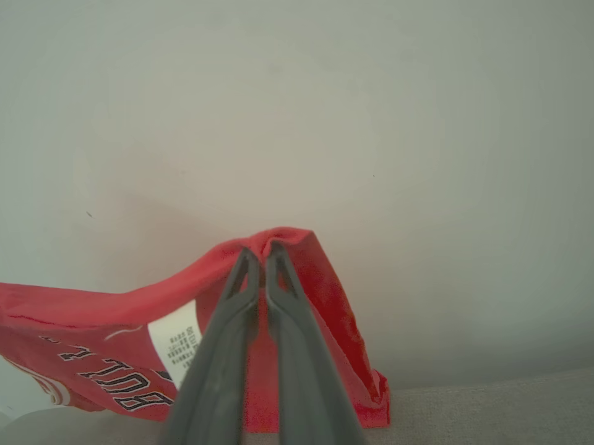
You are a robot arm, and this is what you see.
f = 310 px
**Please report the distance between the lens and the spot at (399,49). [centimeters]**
~25.3 centimeters

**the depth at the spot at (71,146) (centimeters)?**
~34.8 centimeters

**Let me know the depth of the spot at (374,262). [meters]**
~0.330 meters

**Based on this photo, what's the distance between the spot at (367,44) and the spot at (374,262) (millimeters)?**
~202 millimeters

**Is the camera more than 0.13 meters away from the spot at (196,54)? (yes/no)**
yes

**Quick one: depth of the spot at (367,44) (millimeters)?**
~256 millimeters

